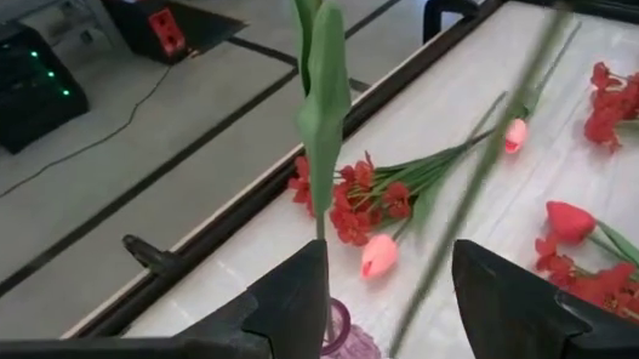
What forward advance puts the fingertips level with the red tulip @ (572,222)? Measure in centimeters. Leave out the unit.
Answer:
23.0
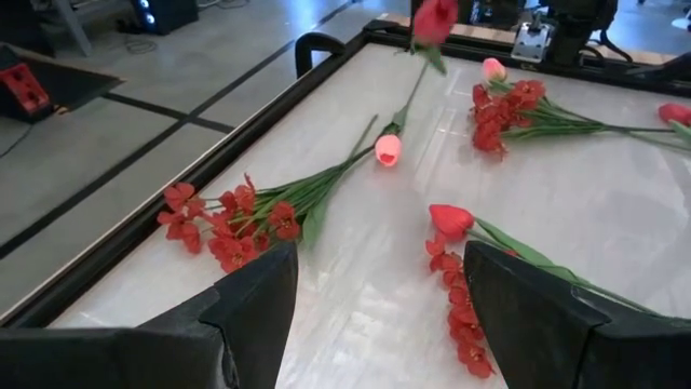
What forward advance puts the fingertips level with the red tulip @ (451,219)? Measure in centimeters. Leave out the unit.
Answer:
21.3
